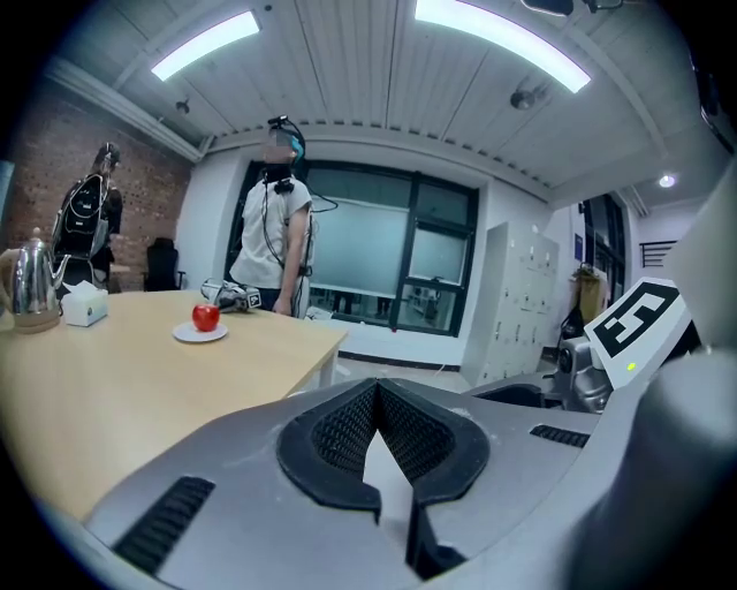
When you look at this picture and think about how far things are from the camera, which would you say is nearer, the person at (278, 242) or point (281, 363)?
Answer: point (281, 363)
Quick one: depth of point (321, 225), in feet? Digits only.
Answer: 7.3
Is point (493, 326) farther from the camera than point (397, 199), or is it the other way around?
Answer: point (397, 199)
